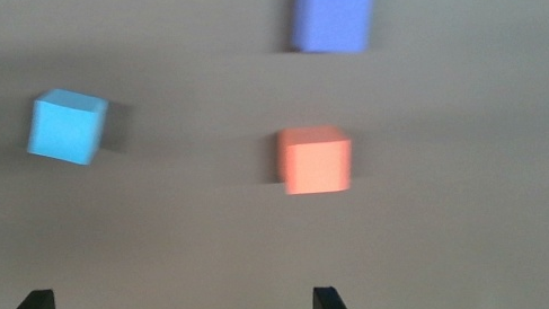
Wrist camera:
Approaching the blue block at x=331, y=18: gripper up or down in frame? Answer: up
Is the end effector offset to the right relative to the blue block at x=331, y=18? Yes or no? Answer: no
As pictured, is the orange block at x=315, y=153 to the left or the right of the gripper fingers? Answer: right
